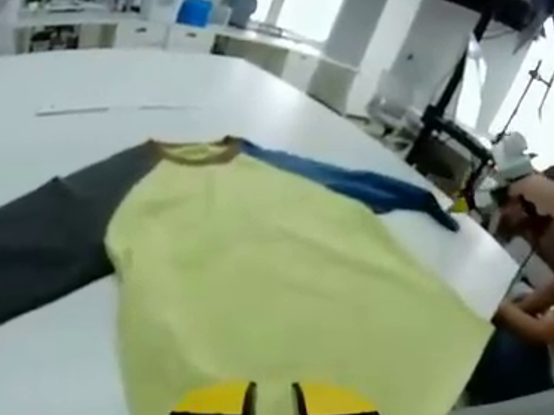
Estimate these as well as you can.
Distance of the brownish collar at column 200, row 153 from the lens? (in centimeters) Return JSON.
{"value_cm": 40}

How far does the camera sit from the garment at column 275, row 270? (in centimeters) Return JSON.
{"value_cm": 27}

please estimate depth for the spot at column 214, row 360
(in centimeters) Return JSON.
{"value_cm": 18}

